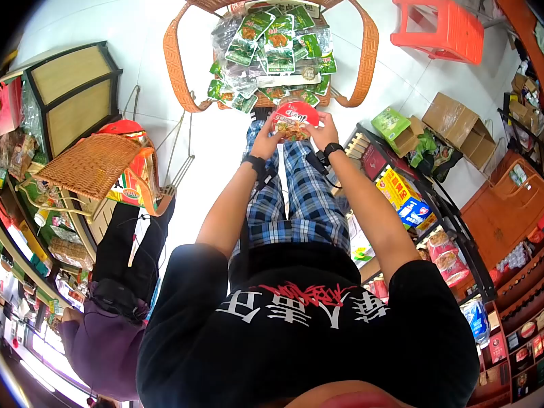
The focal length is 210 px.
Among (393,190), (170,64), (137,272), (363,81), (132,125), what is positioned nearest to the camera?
(170,64)

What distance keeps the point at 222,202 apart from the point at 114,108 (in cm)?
120.0

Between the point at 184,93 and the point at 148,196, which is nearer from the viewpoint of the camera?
the point at 184,93

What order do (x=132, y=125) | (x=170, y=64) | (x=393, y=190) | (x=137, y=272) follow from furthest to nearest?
1. (x=137, y=272)
2. (x=393, y=190)
3. (x=132, y=125)
4. (x=170, y=64)

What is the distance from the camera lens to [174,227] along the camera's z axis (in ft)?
4.898

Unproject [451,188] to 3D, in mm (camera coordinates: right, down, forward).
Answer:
(1448, -151, 1234)

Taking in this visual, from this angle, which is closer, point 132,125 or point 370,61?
point 370,61

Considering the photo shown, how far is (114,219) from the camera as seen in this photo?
109.1 cm

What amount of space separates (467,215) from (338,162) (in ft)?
6.501

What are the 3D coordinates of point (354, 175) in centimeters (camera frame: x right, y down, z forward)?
(18.4, -6.5, 44.0)

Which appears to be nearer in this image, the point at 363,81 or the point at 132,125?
the point at 363,81

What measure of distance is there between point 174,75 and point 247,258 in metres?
0.521

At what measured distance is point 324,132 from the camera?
521 millimetres

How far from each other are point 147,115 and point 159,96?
168mm

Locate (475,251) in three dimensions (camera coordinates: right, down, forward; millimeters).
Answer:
(969, 215, 622)

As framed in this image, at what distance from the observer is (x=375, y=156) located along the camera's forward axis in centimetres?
111.7

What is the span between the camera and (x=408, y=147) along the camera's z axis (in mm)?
990

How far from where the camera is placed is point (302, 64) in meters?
0.564

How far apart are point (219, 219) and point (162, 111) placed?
1.047 m

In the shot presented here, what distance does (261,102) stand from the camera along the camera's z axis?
0.704 meters

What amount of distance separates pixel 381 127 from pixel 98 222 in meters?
1.983

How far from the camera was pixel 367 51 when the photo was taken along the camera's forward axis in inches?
15.04

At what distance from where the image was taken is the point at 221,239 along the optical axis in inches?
15.96
